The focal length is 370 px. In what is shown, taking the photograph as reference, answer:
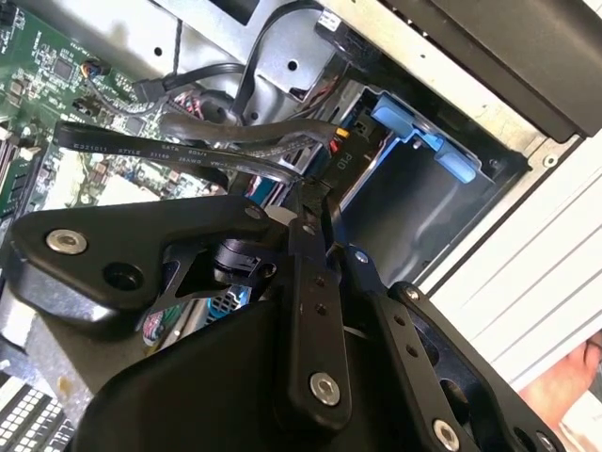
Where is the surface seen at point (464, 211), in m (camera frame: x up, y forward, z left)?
(0.006, 0.166, -0.074)

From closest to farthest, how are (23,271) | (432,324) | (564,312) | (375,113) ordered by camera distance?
(23,271) < (432,324) < (375,113) < (564,312)

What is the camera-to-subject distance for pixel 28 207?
0.308 m

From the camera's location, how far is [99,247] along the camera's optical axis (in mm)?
71

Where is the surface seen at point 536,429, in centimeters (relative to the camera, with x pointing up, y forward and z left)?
(-4.4, 8.0, -5.1)

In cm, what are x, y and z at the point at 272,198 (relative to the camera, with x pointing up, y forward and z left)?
(1.5, 21.4, 1.6)

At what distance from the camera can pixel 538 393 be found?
54.7cm

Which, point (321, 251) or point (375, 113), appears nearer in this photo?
point (321, 251)

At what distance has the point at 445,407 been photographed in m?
0.070

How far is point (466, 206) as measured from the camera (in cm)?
16.6

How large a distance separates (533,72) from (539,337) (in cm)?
35.0

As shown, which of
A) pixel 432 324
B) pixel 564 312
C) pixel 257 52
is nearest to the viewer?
pixel 432 324

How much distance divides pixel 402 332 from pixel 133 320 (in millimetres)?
58

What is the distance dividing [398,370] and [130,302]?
2.08 inches

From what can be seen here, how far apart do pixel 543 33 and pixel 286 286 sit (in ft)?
0.371

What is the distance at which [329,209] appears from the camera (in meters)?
0.143

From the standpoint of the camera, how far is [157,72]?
275 mm

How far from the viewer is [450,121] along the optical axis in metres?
0.137

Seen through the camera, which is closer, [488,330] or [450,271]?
[450,271]

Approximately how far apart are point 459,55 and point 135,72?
0.240 meters

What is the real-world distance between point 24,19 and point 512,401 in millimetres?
343

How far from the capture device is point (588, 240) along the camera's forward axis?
0.328 metres

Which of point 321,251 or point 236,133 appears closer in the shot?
point 321,251
